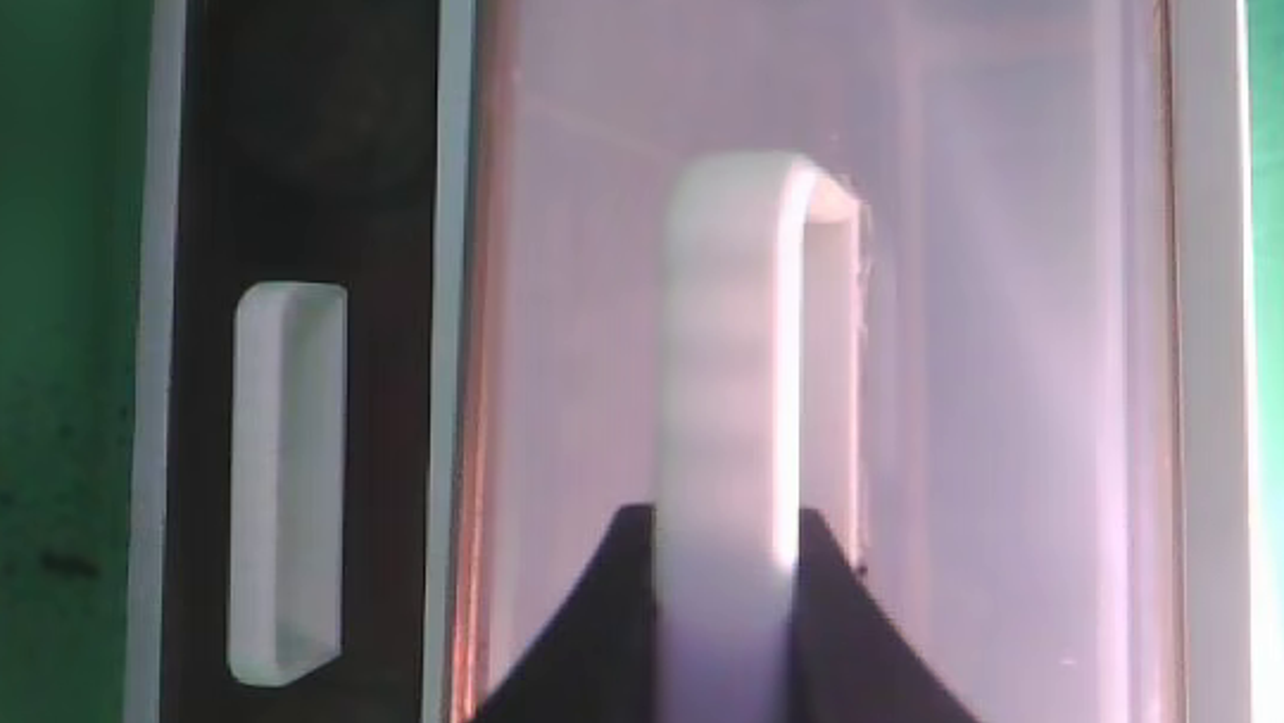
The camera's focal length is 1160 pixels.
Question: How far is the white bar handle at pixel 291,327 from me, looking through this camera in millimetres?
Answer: about 271 mm

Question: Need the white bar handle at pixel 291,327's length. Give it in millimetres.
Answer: about 93 mm

